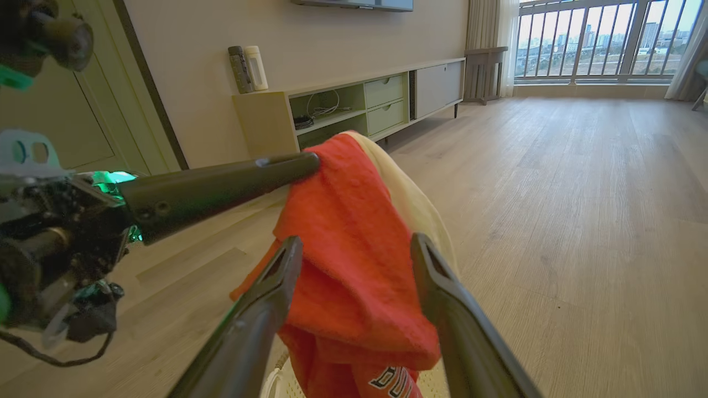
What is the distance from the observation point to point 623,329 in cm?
59.2

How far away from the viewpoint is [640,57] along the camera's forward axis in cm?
271.1

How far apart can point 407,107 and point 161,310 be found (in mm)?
1721

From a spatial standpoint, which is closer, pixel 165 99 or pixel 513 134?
pixel 165 99

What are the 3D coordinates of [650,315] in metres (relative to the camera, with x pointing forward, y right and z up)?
(0.610, 0.699, -0.273)

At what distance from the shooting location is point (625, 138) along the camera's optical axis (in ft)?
5.494

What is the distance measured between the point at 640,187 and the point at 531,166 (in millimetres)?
436

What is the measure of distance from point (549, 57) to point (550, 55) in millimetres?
31

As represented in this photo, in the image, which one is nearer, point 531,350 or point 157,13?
point 531,350

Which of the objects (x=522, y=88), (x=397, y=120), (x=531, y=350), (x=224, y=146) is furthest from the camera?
(x=522, y=88)

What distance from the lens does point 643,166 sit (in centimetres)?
130.0

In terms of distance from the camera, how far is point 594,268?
0.766 meters

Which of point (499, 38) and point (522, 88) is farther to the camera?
point (522, 88)

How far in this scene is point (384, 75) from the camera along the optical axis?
1.540 metres

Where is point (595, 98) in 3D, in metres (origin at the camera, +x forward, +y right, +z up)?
(2.817, 2.571, 1.071)

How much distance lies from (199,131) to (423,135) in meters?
1.588

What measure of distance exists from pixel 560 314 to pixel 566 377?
6.56 inches

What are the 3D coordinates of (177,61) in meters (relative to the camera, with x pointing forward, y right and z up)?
(1.116, -0.726, 0.573)

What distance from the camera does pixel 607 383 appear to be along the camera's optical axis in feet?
1.640

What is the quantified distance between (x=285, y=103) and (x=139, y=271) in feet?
2.825

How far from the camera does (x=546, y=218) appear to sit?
101.1cm

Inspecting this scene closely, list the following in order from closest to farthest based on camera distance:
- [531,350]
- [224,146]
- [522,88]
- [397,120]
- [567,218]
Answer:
[531,350] < [567,218] < [224,146] < [397,120] < [522,88]

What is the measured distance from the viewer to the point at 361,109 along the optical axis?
1.528 metres
